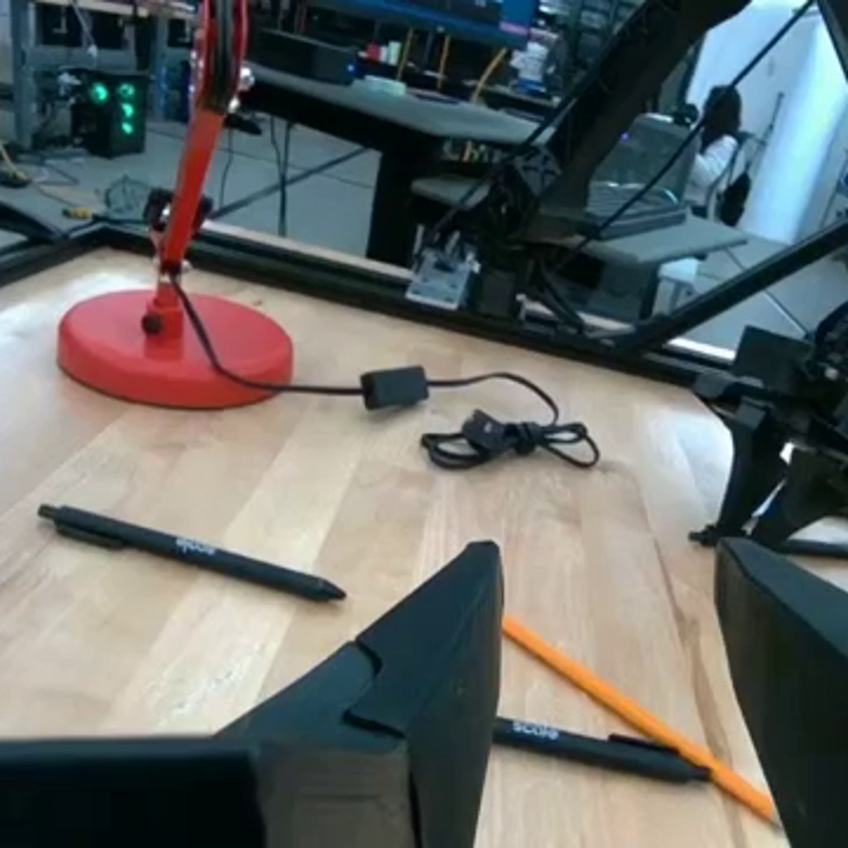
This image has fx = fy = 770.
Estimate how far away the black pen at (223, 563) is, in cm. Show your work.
Actual size ≈ 14.9 cm
Endpoints: (37, 513), (344, 596)
Size in pixels = √((344 - 37)² + (596 - 513)²) = 318 px
Distance from the camera = focal length · actual size / size in pixels = 770 · 14.9 / 318 = 36.1 cm
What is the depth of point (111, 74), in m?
4.876
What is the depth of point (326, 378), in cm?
57.2
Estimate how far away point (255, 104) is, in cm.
122.8
